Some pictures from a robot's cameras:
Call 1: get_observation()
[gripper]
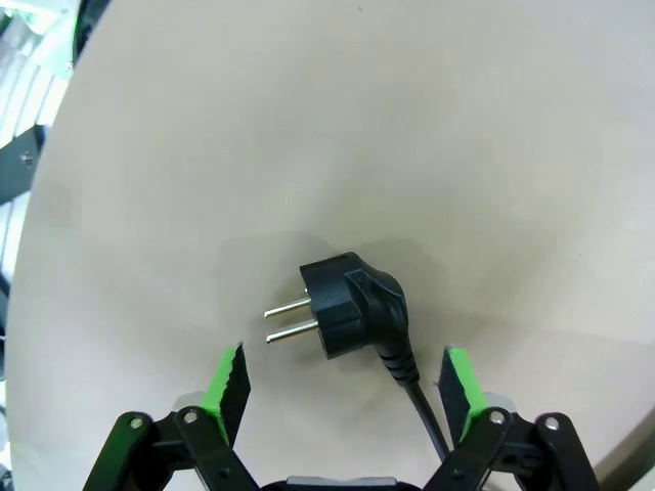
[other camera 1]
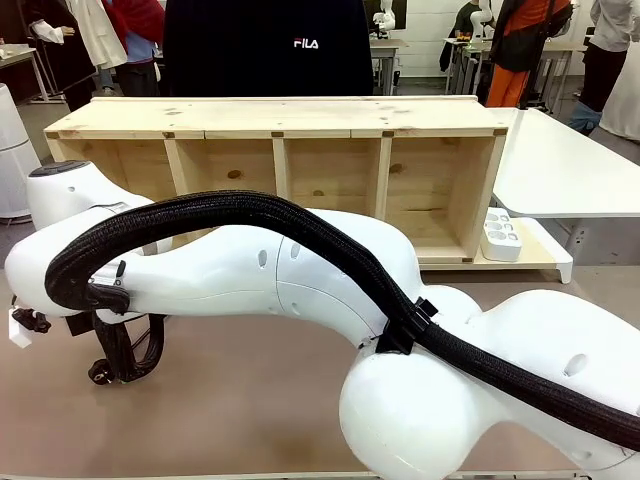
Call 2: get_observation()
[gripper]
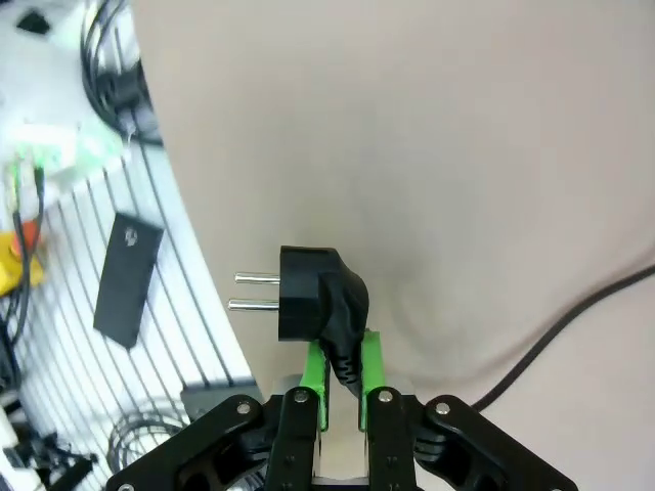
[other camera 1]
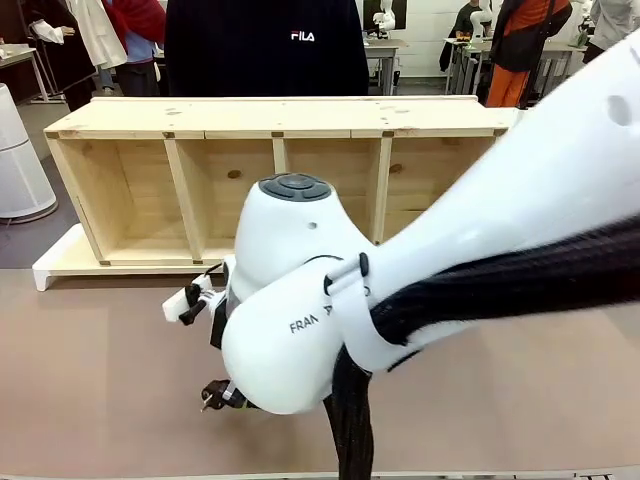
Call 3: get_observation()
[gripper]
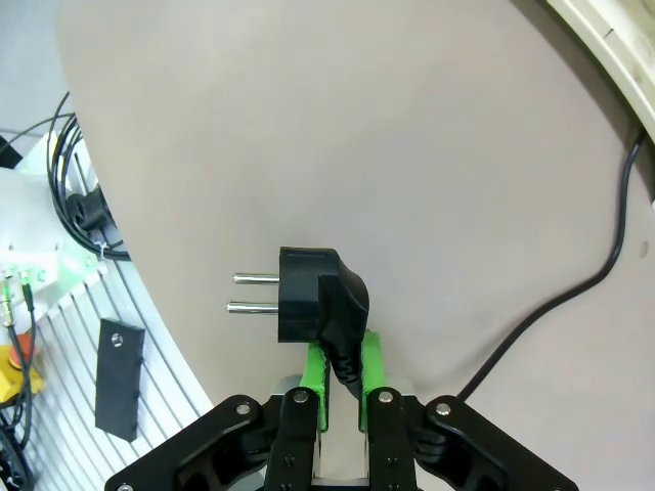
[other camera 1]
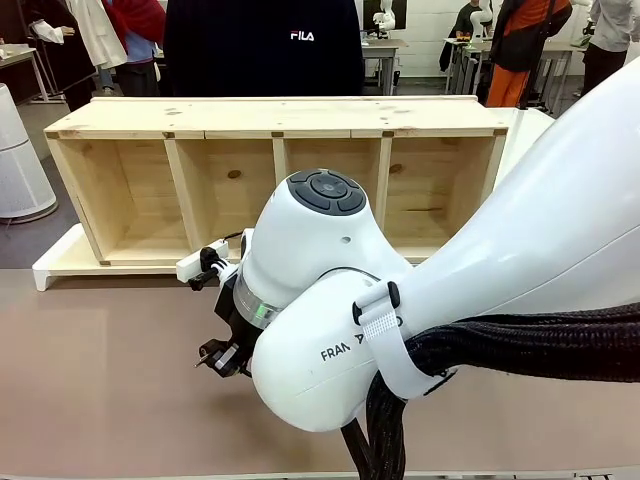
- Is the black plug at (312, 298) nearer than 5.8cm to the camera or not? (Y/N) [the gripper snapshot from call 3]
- N.
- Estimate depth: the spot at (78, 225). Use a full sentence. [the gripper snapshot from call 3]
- The depth at the spot at (78, 225) is 38.0cm.
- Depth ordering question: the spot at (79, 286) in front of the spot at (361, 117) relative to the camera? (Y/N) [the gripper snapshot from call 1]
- N.
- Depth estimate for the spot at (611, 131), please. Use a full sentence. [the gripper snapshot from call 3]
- Along the camera's viewing axis, the spot at (611, 131) is 24.0cm out.
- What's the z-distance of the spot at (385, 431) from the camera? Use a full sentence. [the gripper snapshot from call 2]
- The spot at (385, 431) sits 8.7cm from the camera.
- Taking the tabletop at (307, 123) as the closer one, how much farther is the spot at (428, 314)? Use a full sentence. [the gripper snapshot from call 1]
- The distance from the camera to the spot at (428, 314) minus the distance to the tabletop at (307, 123) comes out to 2.1cm.
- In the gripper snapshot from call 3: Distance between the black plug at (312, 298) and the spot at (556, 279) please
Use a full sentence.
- Between the black plug at (312, 298) and the spot at (556, 279), the distance is 20.8cm.
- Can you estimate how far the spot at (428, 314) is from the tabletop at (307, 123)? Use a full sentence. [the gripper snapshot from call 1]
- Measured in 3D, the distance from the tabletop at (307, 123) to the spot at (428, 314) is 9.4cm.
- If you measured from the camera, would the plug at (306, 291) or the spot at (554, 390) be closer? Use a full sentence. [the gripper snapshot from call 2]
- Weighing the plug at (306, 291) against the spot at (554, 390) for camera distance, the nearer is the plug at (306, 291).
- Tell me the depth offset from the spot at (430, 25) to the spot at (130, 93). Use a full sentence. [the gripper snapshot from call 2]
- The extra depth of the spot at (130, 93) over the spot at (430, 25) is 13.7cm.
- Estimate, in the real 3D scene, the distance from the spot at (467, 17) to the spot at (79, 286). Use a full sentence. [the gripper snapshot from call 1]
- The real-world distance between the spot at (467, 17) and the spot at (79, 286) is approximately 22.0cm.
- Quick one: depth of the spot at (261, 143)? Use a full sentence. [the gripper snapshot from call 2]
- Measured from the camera, the spot at (261, 143) is 20.4cm away.
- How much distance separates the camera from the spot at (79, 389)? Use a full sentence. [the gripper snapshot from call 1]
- The depth at the spot at (79, 389) is 18.6cm.
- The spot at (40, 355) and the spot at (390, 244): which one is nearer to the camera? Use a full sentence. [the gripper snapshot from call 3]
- When the spot at (40, 355) and the spot at (390, 244) are compared by distance to the camera, the closer is the spot at (390, 244).
